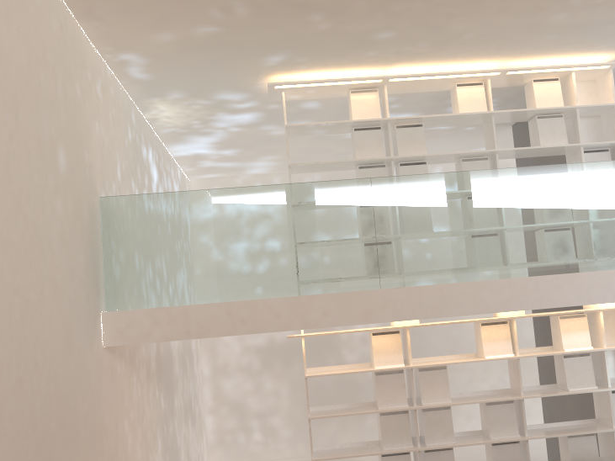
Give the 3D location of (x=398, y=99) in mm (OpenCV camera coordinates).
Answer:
(873, -1255, 7150)

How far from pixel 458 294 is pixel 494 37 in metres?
2.06

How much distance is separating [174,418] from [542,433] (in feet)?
11.7

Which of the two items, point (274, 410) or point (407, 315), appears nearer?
point (407, 315)

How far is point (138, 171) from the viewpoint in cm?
658

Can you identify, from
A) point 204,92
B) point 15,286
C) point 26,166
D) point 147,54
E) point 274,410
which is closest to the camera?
point 15,286

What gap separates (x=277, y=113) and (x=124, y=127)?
1719mm

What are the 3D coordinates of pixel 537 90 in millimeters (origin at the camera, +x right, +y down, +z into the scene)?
(1995, -1216, 6420)

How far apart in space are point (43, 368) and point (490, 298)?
2813mm

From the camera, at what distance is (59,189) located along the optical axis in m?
4.14

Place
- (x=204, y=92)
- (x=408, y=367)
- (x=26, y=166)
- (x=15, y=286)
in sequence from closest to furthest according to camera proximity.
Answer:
(x=15, y=286)
(x=26, y=166)
(x=408, y=367)
(x=204, y=92)

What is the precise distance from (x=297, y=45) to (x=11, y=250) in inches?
113

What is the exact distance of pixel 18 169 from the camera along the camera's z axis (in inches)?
138

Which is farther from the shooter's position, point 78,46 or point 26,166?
point 78,46

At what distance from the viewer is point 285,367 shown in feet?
33.1

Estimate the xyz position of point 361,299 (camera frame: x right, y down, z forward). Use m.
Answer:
(0.36, 0.45, 4.90)

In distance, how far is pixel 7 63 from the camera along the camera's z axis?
3488 mm

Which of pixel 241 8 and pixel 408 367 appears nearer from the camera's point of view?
pixel 241 8

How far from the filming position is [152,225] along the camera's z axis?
502 centimetres

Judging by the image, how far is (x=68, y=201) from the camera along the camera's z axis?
430cm

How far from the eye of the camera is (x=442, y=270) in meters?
5.04

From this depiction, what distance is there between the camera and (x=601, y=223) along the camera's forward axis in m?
5.11

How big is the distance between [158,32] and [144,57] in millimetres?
500
